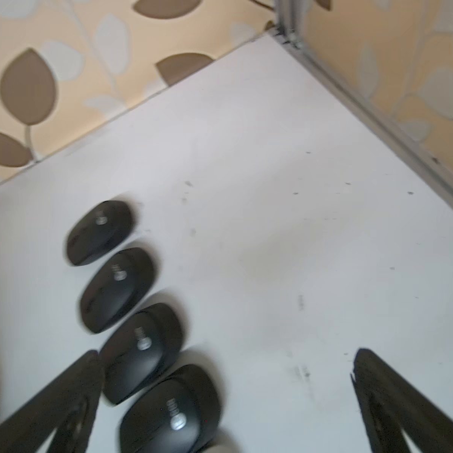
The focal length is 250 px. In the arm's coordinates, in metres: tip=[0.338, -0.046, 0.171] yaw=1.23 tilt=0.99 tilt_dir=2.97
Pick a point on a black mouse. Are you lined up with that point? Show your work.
Black mouse: at (122, 280)
Spot straight below the gripper: (268, 371)
Gap right in the picture ≈ -0.144 m
Gap up in the picture ≈ 0.078 m
Picture right, in the arm's axes = (cos(yaw), sin(yaw)) = (cos(1.23), sin(1.23)) = (0.334, 0.942)
Picture up, in the arm's axes = (-sin(yaw), cos(yaw)) = (-0.942, 0.334)
Move = gap right × picture right + gap up × picture up = -0.144 × (0.334, 0.942) + 0.078 × (-0.942, 0.334) = (-0.122, -0.110) m
New position = tip + move = (0.338, -0.046) + (-0.122, -0.110) = (0.216, -0.156) m
Length of the move = √((-0.122)² + (-0.110)²) = 0.164 m
Lined up (within 0.02 m)? 0.164 ≥ 0.02, so no
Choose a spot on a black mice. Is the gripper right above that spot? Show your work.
Black mice: at (170, 422)
Spot straight below the gripper: (268, 371)
Gap right in the picture ≈ -0.078 m
Gap up in the picture ≈ -0.034 m
Picture right, in the arm's axes = (cos(yaw), sin(yaw)) = (cos(1.23), sin(1.23)) = (0.334, 0.942)
Picture up, in the arm's axes = (-sin(yaw), cos(yaw)) = (-0.942, 0.334)
Move = gap right × picture right + gap up × picture up = -0.078 × (0.334, 0.942) + (-0.034) × (-0.942, 0.334) = (0.006, -0.085) m
New position = tip + move = (0.338, -0.046) + (0.006, -0.085) = (0.344, -0.131) m
Length of the move = √(0.006² + (-0.085)²) = 0.085 m
Lined up (within 0.02 m)? 0.085 ≥ 0.02, so no
